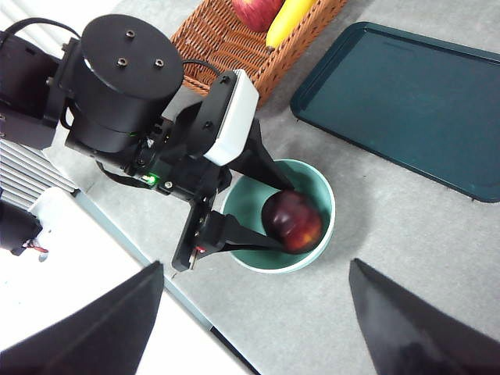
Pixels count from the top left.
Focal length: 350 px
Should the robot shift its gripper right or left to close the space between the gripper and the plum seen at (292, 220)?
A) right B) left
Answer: A
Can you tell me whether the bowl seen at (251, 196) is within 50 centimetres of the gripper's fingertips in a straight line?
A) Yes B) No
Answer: A
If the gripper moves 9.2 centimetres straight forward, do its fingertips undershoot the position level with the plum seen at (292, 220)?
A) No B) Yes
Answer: B
